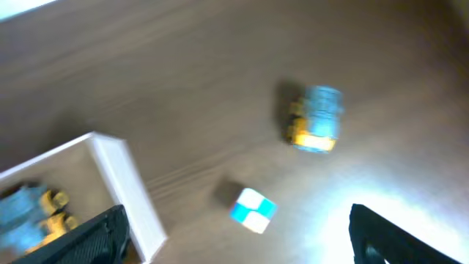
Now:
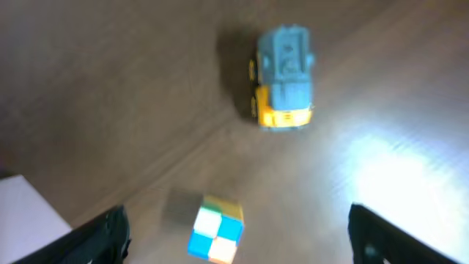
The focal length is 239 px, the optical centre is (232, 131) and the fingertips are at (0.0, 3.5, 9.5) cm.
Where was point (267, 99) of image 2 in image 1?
[305, 126]
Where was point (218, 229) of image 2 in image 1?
[258, 205]
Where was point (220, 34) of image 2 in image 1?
[278, 83]
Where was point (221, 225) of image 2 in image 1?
[261, 204]
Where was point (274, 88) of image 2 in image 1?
[312, 119]
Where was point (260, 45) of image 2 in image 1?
[306, 92]
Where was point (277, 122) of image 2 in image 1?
[308, 143]
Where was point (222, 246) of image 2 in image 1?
[257, 219]
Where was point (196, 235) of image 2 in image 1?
[237, 206]
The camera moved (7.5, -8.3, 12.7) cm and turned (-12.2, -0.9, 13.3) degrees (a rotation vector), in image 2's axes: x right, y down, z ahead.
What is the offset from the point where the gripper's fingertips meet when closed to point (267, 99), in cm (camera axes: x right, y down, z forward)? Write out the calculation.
Match in image 1: (305, 126)
Lens distortion: small
Corrected for the turn = (305, 126) rotated by (12.2, 0.9, -13.3) degrees = (302, 56)
Parallax in y = 56 − 99 = -43 px
Pixels from centre = 56 − 131 = -75 px
Depth = (focal length × move down − pixels from centre × move ahead) / parallax = (239 × (-8.3) − (-75) × 12.7) / (-43) = (-1983.7 − (-952.5)) / (-43) = -1031.2 / (-43) = 24.0 cm
Right of the camera = (x − centre x) × depth / focal length = (267 − 232) × 24.0 / 239 = 3.5 cm
Down from the camera = (y − centre y) × depth / focal length = (99 − 131) × 24.0 / 239 = -3.2 cm
Offset = (right, down, depth) − fingertips = (3.5, -3.2, 24.0) − (0.0, 3.5, 9.5) = (3.5, -6.7, 14.5) cm
If I closed now, would that point be between the fingertips? no
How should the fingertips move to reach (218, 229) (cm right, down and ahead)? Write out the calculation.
Match in image 1: (258, 205)
Lens distortion: small
Corrected for the turn = (258, 205) rotated by (12.2, 0.9, -13.3) degrees = (271, 144)
Parallax in y = 144 − 229 = -85 px
Pixels from centre = 144 − 131 = 13 px
Depth = (focal length × move down − pixels from centre × move ahead) / parallax = (239 × (-8.3) − 13 × 12.7) / (-85) = (-1983.7 − 165.1) / (-85) = -2148.8 / (-85) = 25.3 cm
Right of the camera = (x − centre x) × depth / focal length = (218 − 232) × 25.3 / 239 = -1.5 cm
Down from the camera = (y − centre y) × depth / focal length = (229 − 131) × 25.3 / 239 = 10.4 cm
Offset = (right, down, depth) − fingertips = (-1.5, 10.4, 25.3) − (0.0, 3.5, 9.5) = (-1.5, 6.9, 15.8) cm
If I closed now, would that point be between the fingertips? no
